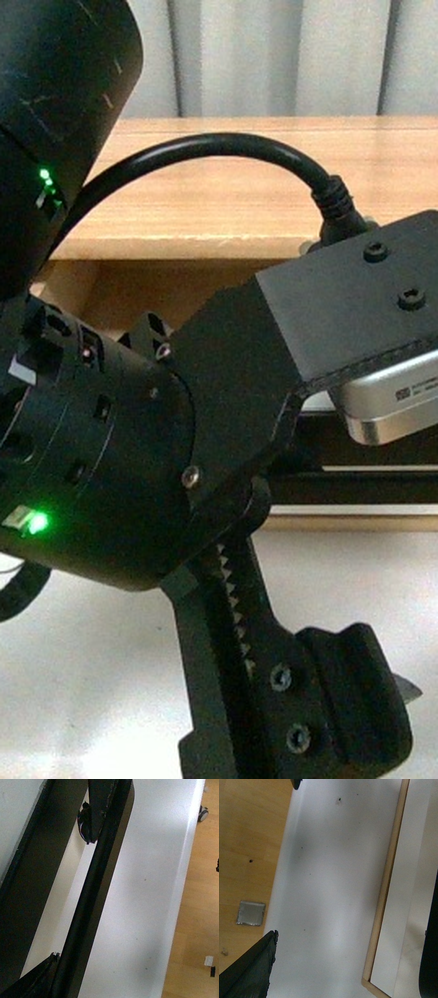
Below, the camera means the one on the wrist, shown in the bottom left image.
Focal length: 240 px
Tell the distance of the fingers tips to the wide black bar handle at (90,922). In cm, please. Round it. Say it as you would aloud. Three centimetres
